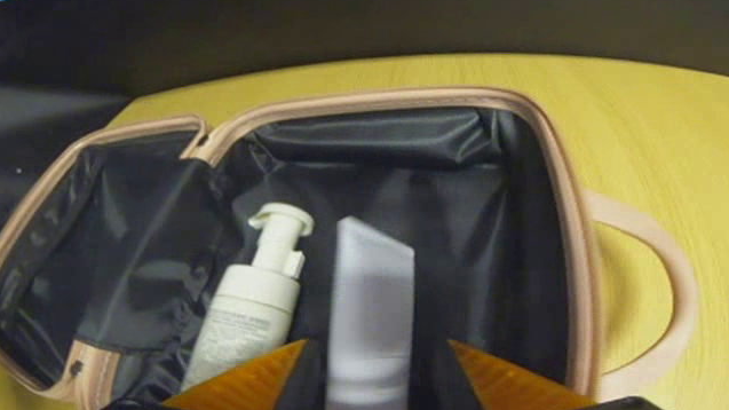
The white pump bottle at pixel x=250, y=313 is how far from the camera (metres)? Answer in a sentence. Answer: The distance from the camera to the white pump bottle at pixel x=250, y=313 is 0.174 m.
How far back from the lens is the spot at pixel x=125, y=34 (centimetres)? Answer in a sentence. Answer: In this image, the depth of the spot at pixel x=125, y=34 is roughly 36.1 cm.
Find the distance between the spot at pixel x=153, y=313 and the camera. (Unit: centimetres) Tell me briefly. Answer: The depth of the spot at pixel x=153, y=313 is 18.3 cm.
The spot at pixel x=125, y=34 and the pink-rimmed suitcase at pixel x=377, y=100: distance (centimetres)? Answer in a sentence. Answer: Measured in 3D, the distance from the spot at pixel x=125, y=34 to the pink-rimmed suitcase at pixel x=377, y=100 is 39.4 cm.
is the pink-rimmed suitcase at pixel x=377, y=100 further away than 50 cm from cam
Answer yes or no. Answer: no
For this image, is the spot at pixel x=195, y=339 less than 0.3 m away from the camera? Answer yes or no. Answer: yes
